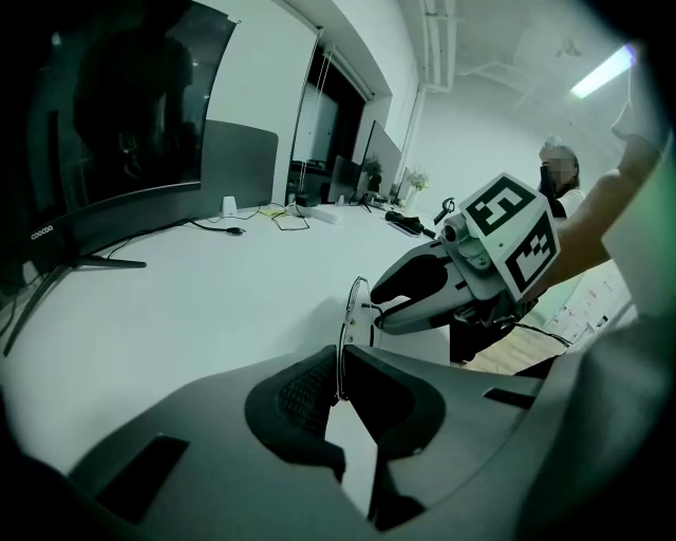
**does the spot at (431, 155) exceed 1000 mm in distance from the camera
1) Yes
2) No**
1

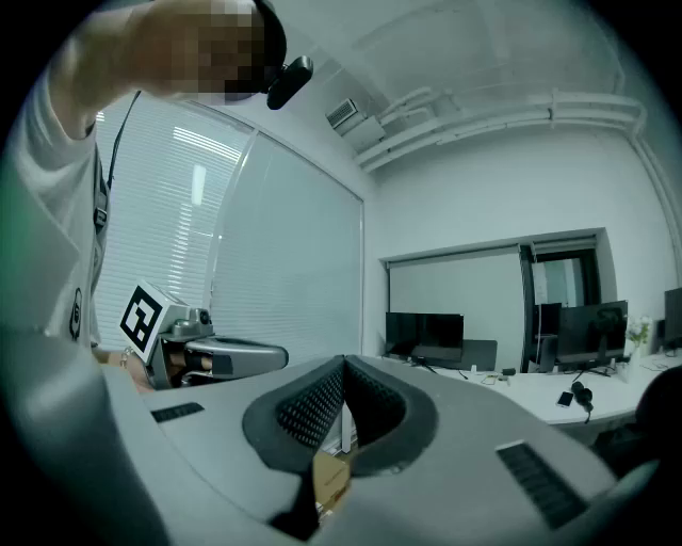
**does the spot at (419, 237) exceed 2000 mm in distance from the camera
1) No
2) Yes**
1

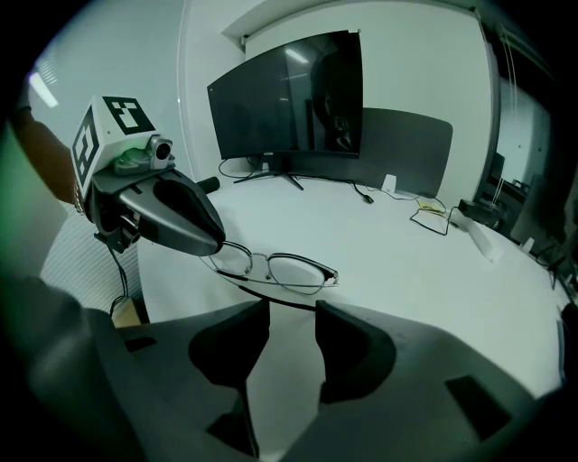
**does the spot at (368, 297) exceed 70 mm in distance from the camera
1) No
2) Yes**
2

